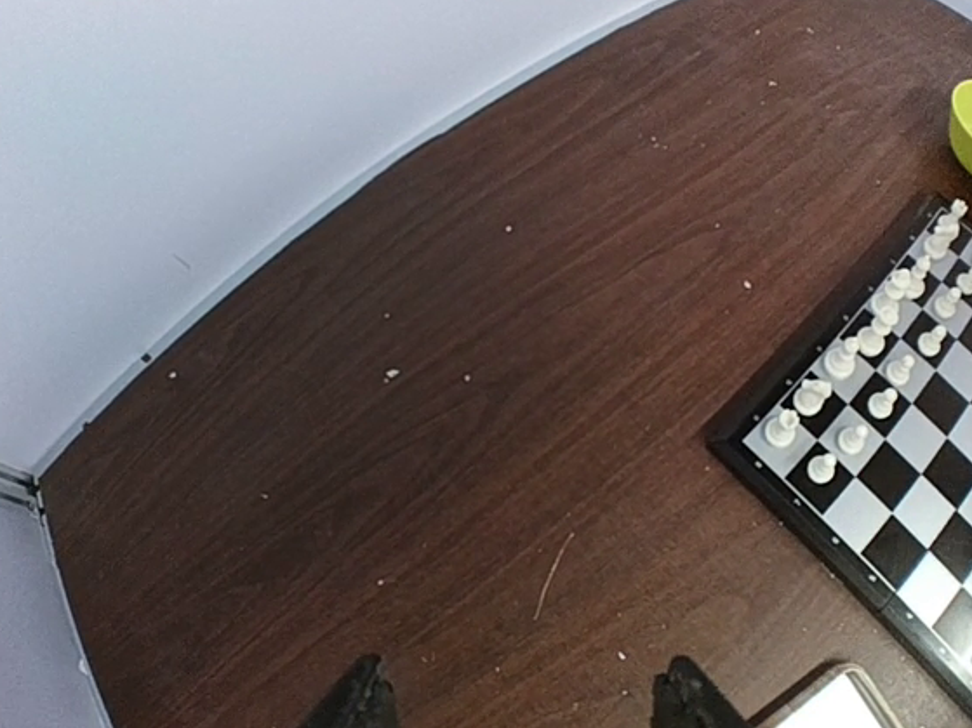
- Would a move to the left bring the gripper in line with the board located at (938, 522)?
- no
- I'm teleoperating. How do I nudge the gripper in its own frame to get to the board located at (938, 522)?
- 24.2 cm right, then 10.0 cm down, then 15.7 cm forward
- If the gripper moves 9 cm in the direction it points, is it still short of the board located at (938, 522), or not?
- yes
